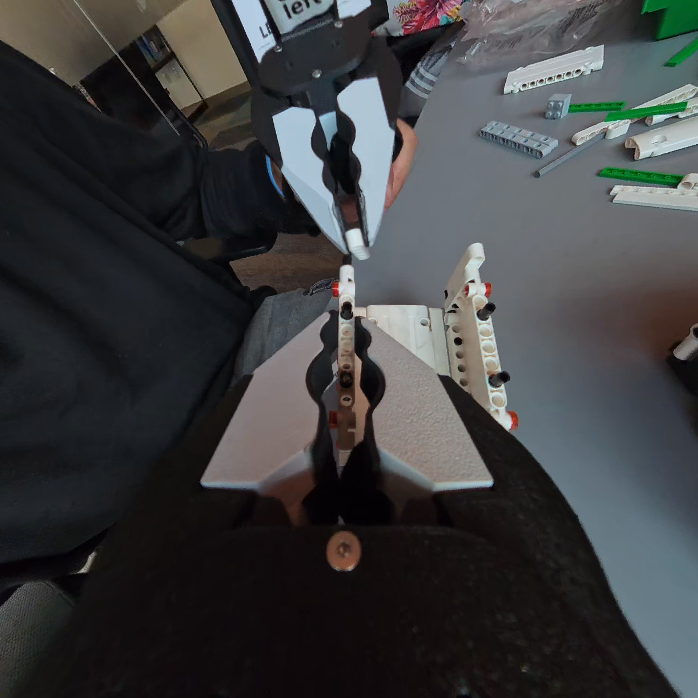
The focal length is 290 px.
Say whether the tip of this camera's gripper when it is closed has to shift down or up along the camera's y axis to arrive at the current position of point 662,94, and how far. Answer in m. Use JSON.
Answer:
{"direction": "up", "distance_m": 0.204}

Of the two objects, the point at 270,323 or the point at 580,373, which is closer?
the point at 580,373

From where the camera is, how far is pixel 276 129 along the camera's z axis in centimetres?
17.1

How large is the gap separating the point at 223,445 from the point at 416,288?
0.208 meters

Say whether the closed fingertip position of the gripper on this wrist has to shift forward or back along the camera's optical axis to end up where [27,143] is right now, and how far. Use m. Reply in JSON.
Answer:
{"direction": "forward", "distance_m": 0.121}

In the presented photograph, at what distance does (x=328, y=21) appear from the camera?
0.184m

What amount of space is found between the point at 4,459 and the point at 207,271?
11.30 inches

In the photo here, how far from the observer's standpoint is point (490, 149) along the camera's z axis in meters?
0.302

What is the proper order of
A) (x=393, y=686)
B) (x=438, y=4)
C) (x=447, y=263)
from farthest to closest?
(x=438, y=4), (x=447, y=263), (x=393, y=686)

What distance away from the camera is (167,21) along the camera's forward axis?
3.433 meters

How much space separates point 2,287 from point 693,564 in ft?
1.521

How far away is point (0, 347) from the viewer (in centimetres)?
24.0

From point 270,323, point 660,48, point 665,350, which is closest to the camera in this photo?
point 665,350

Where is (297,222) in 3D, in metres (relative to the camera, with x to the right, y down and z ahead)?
(-0.062, -0.152, 0.352)

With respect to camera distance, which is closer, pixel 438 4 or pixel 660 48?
pixel 660 48

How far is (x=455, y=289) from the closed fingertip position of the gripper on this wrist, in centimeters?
6.1

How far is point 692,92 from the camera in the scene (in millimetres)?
236

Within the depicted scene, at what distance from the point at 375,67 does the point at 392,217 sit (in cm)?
14.2

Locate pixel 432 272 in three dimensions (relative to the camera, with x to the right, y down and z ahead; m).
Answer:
(0.070, -0.065, 0.248)

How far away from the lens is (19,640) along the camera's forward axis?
260 mm

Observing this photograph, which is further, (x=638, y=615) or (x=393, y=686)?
(x=638, y=615)

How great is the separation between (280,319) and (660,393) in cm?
45.1

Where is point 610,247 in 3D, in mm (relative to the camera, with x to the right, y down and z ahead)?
(179, -69, 200)

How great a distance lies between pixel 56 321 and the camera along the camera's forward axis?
0.270 meters

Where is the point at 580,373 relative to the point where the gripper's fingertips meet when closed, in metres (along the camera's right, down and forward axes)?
(0.134, 0.029, 0.017)

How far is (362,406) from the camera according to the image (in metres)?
0.145

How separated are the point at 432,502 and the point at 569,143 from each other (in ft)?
1.147
